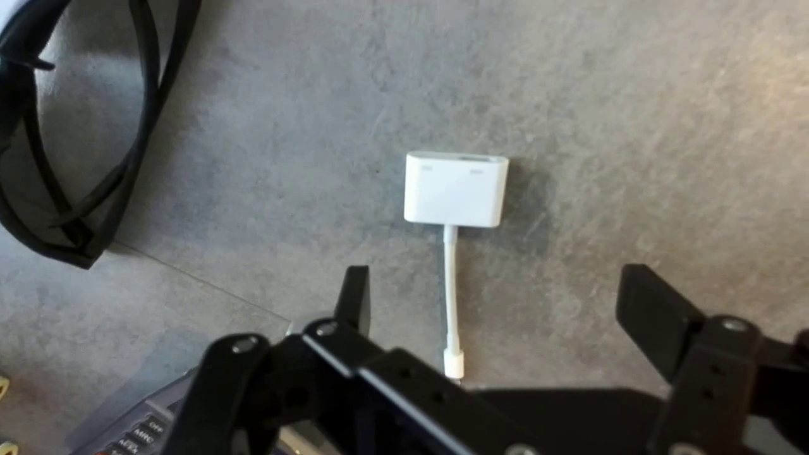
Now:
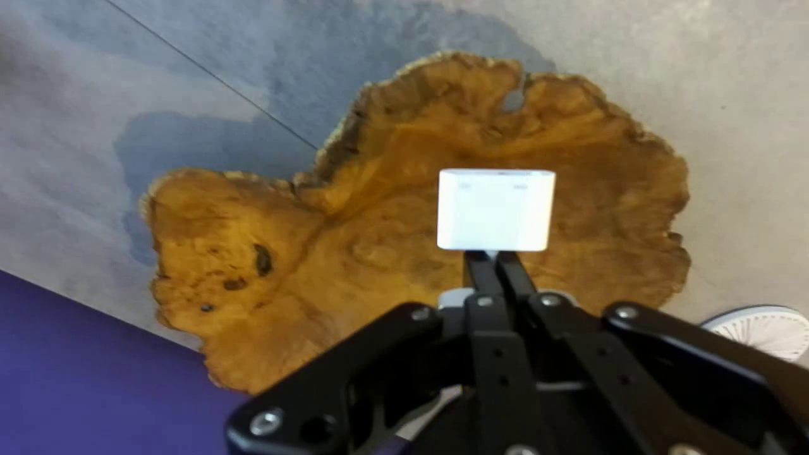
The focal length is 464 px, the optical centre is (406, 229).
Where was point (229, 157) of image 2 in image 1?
out of view
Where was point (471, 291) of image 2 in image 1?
on the gripper
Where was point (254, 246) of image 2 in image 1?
out of view
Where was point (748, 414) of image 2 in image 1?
on the gripper
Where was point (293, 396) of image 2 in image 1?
on the gripper
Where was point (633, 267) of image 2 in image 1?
out of view
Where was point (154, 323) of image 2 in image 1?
out of view
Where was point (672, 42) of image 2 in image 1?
out of view
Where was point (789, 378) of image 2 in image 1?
on the gripper
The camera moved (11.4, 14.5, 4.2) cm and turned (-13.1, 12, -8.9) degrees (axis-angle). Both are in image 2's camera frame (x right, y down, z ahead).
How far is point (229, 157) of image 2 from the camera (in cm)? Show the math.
In image 1: out of view, so can't triangulate
Estimated depth ≈ 26.6 cm
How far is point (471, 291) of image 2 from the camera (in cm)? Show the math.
In image 1: it moves with the camera, so can't triangulate
Estimated depth ≈ 14.0 cm
